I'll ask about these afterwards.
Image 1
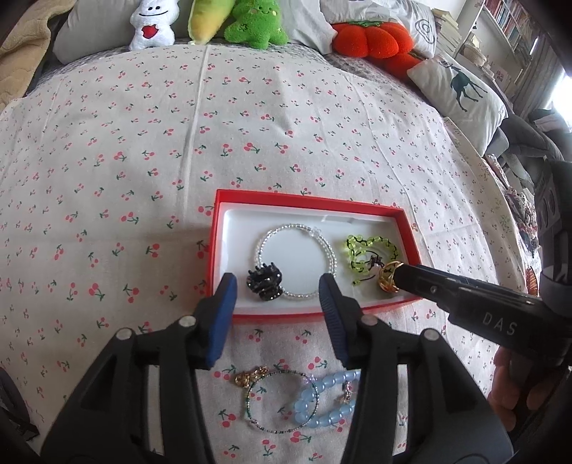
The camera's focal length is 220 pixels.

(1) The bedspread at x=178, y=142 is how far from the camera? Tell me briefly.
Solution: Maybe 22.2 cm.
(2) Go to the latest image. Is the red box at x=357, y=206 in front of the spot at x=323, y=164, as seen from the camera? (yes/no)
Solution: Yes
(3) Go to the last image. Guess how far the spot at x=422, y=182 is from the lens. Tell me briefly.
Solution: Somewhere near 31.9 cm.
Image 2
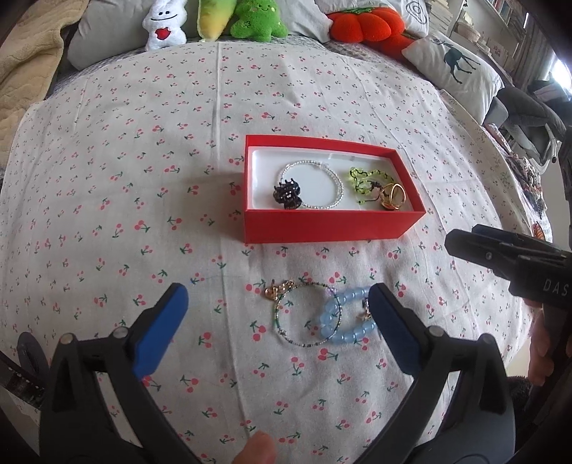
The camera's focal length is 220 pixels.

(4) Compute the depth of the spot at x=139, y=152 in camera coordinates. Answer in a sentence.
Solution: It's roughly 23.2 cm from the lens.
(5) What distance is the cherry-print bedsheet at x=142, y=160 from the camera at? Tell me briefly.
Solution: About 22.7 cm from the camera.
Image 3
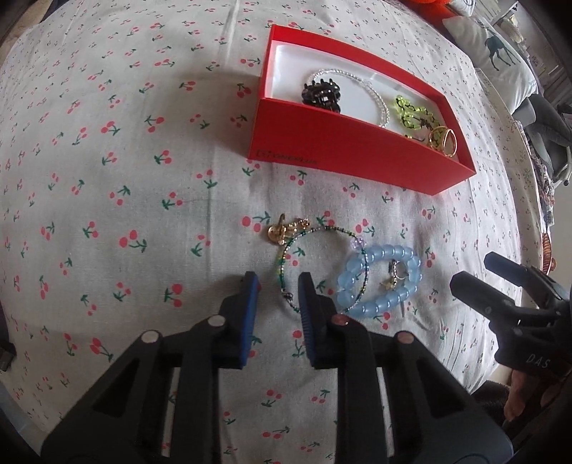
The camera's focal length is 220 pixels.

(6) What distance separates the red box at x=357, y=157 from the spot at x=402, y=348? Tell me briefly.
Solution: Somewhere around 11.2 cm.
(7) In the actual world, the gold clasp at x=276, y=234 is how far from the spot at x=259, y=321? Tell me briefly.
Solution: 5.2 cm or so.
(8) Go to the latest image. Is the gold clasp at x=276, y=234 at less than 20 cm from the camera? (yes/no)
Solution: Yes
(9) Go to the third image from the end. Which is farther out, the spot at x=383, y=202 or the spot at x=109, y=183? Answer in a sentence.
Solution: The spot at x=383, y=202 sits farther back.
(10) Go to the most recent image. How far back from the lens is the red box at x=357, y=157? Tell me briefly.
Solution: Estimated at 12.9 cm.
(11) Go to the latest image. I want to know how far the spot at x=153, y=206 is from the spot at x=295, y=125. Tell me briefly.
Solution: 9.2 cm
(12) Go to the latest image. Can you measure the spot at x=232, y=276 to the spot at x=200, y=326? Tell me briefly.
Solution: Roughly 4.7 cm in a straight line.
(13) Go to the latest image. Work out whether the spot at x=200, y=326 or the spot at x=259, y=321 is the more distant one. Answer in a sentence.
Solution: I think the spot at x=259, y=321.
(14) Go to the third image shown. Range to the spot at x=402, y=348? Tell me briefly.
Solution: Around 5.9 cm.
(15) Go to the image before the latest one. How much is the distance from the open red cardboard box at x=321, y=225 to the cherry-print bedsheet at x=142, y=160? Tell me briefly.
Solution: Roughly 22.2 cm.
